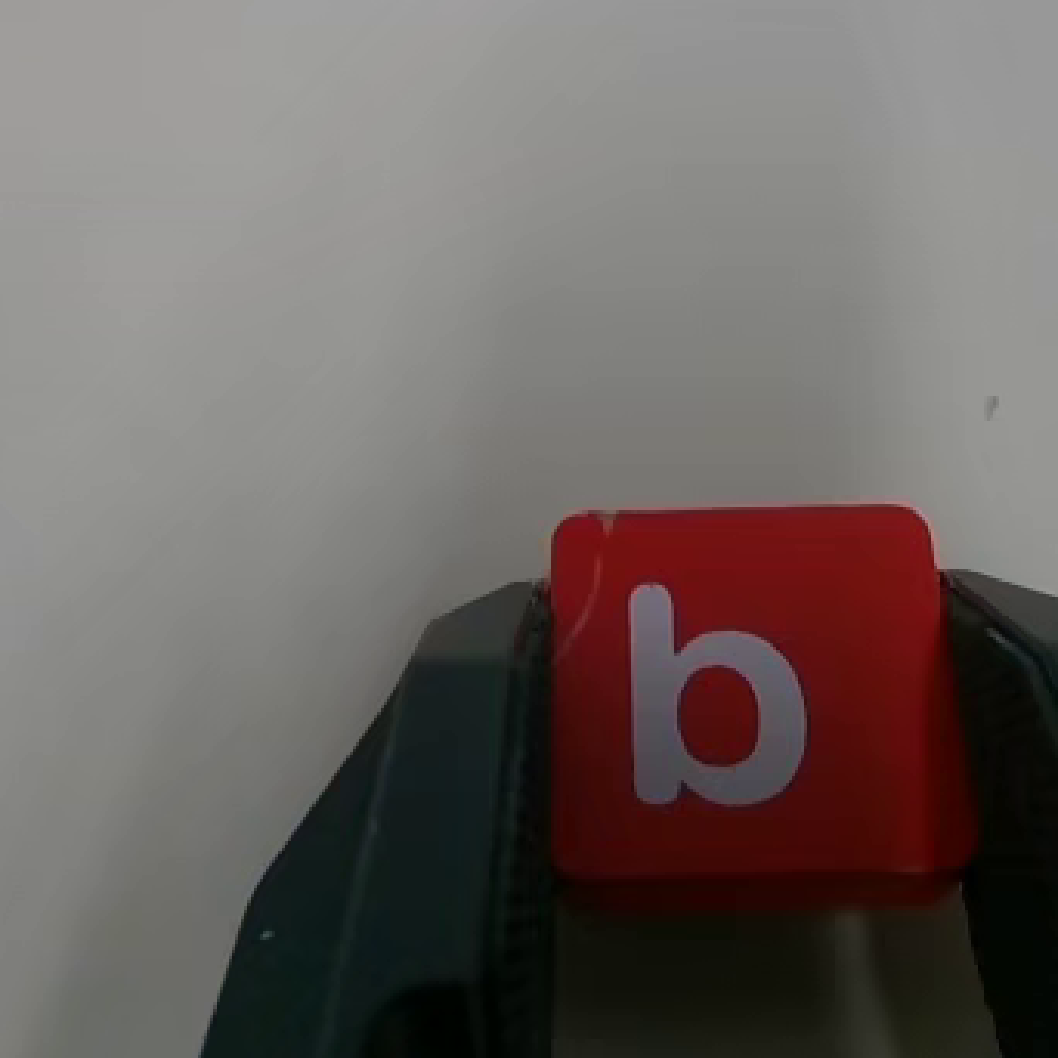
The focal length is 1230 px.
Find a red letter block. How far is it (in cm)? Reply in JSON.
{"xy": [756, 725], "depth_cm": 8.6}
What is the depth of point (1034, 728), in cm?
7.3
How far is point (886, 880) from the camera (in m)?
0.082
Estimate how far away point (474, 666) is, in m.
0.077
